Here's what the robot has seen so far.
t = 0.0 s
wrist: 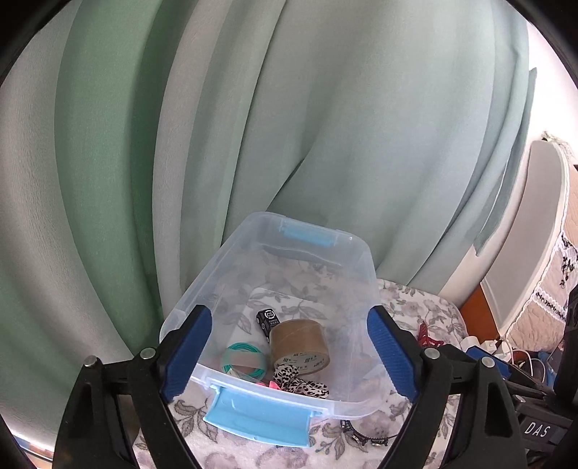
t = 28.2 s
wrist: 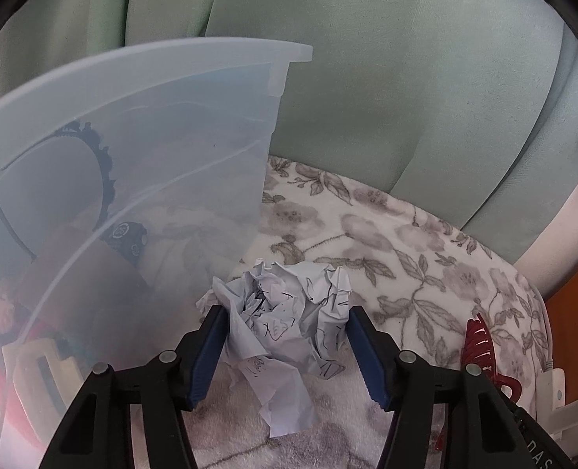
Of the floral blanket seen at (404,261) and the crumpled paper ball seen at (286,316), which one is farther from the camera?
the floral blanket
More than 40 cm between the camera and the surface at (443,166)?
no
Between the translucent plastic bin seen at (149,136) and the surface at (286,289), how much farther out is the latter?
~6.0 cm
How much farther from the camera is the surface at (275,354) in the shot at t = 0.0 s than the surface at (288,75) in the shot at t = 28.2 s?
6.0 cm
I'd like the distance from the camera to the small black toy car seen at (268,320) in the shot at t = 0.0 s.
~36.6 cm
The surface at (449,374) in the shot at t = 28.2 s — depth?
~6.1 cm
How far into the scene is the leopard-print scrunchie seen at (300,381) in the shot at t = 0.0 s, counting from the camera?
~25.0 cm
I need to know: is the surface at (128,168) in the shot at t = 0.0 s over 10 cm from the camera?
yes
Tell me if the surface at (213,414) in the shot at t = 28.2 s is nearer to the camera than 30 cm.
yes
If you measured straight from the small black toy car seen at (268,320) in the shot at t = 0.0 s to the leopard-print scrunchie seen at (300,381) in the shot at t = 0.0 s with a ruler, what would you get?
~13.6 cm
